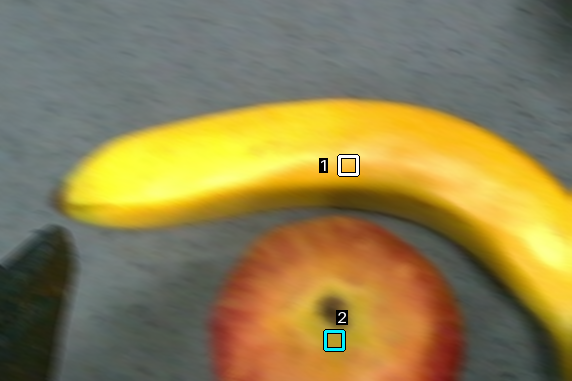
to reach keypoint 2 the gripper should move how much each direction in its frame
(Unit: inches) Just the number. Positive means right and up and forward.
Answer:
0.3, -2.1, 1.0
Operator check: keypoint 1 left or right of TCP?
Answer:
right
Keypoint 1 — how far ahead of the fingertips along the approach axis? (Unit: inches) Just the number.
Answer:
3.6
